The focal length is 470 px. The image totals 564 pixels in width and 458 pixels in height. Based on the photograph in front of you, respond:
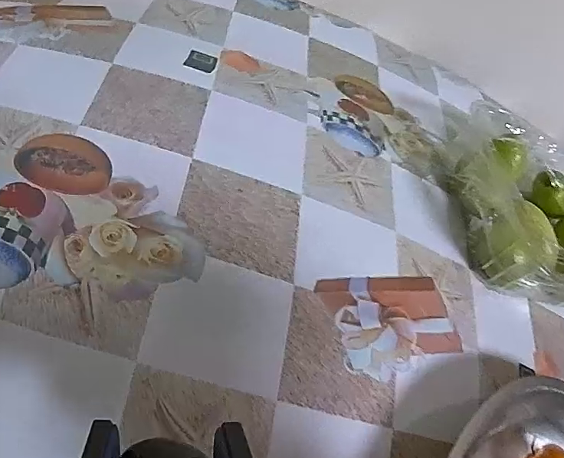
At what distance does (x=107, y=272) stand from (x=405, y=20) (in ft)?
1.288

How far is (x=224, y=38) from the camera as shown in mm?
340

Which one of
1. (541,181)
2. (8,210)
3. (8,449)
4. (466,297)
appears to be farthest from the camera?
(541,181)

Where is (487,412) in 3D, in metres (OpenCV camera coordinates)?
(0.109, 0.085, 0.210)

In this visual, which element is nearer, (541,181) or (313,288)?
(313,288)

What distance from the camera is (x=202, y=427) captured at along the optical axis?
18.2 cm

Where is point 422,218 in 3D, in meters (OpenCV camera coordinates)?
(0.096, -0.009, 0.312)

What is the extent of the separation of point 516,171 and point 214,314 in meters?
0.268

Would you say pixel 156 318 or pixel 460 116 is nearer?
pixel 156 318

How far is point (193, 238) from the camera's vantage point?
230 mm

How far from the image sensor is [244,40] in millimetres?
347

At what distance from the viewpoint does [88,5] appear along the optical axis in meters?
0.314

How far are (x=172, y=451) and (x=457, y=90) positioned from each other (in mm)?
438

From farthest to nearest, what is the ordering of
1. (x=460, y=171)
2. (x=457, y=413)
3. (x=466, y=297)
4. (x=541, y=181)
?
(x=541, y=181), (x=460, y=171), (x=466, y=297), (x=457, y=413)

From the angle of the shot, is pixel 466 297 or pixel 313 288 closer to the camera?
pixel 313 288

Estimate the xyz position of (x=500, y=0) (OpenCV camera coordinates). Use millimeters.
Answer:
(234, -235, 404)

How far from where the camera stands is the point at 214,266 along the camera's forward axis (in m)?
0.226

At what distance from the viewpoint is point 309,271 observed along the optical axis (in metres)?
0.248

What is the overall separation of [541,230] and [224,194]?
229 millimetres

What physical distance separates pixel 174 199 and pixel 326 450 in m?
0.146

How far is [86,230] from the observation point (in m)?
0.208

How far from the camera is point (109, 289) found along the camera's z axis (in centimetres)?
19.9

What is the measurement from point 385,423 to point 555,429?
0.144m
